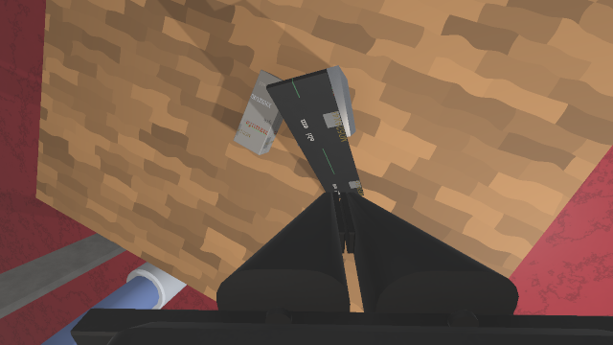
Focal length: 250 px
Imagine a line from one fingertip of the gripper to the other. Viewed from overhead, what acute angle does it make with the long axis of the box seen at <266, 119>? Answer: 63°
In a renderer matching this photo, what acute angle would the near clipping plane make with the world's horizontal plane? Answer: 19°
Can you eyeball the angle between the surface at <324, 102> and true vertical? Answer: 43°
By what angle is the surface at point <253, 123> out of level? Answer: 0°
